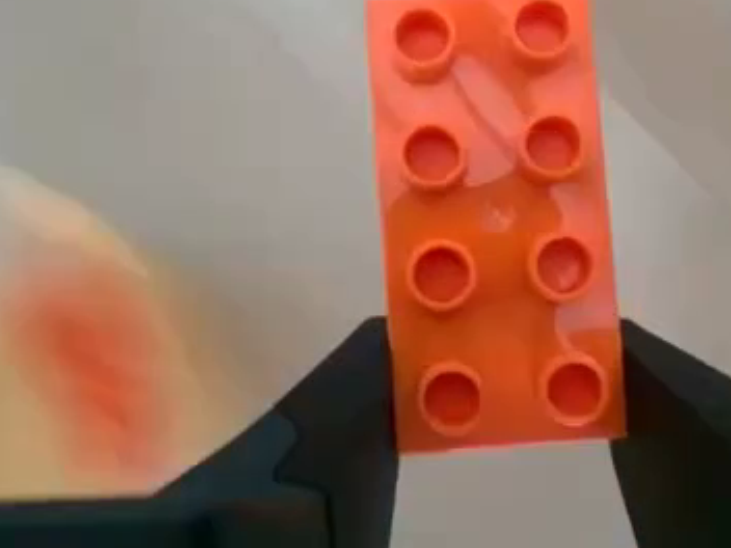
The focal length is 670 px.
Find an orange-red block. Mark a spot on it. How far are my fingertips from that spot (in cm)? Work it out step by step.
Where the fingertips would meet: pixel (508, 347), depth ≈ 10.9 cm
Orange-red block: pixel (501, 198), depth ≈ 9.3 cm
Forward = object depth - fingertip depth = 9.3 - 10.9 = -1.6 cm
Right of the fingertips ≈ -0.2 cm
Down from the fingertips ≈ -2.3 cm
Distance = √(forward² + right² + down²) = √((-1.6)² + (-0.2)² + (-2.3)²) = 2.8 cm
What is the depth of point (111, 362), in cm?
20.4
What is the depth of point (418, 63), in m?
0.092
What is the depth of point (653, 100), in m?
0.191
